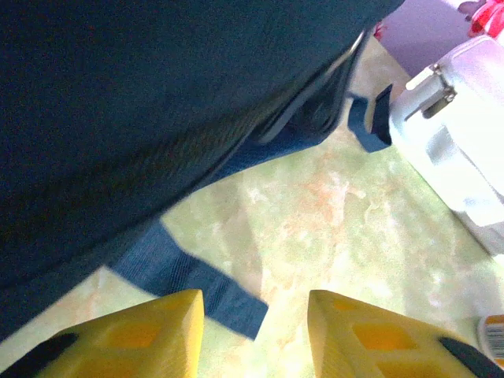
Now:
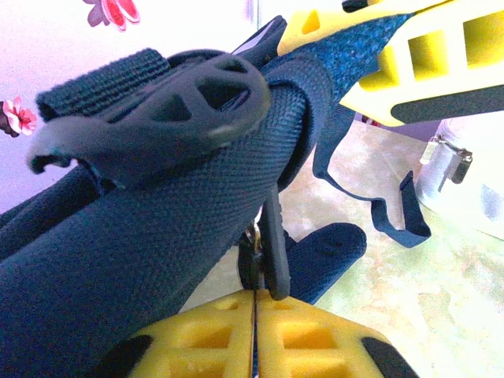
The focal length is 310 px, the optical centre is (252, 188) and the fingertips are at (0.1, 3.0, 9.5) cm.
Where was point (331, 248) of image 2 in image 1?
[298, 125]
